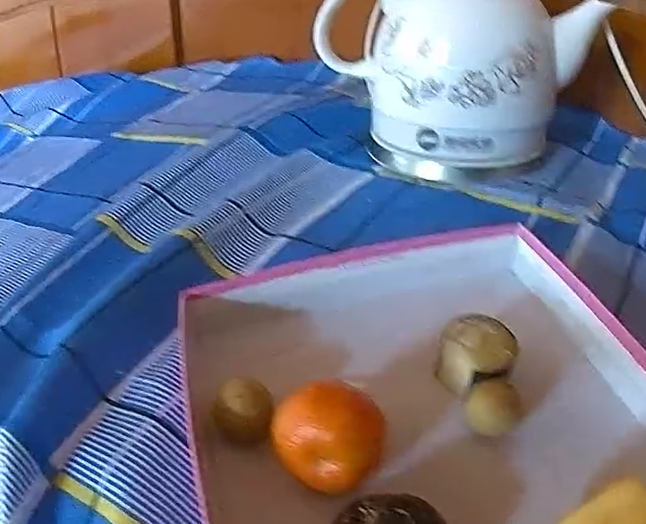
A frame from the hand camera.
Input: The spot at pixel (286, 273) to the spot at pixel (130, 117), how far, in centimeters?
Output: I'd say 46 cm.
Input: Nearer to camera: the spot at pixel (235, 320), or the spot at pixel (478, 447)?
Output: That's the spot at pixel (478, 447).
Input: So how far away from us is the spot at pixel (130, 117) in this picture, in centimeters?
Output: Roughly 64 cm.
Input: If you measured straight from the spot at pixel (235, 320) to the spot at pixel (394, 83) with a ruler, what would you get, in centimeters?
Output: Roughly 23 cm.
Input: How far does the spot at pixel (356, 409) sit from the spot at pixel (596, 46), in centimeters?
Output: ~48 cm
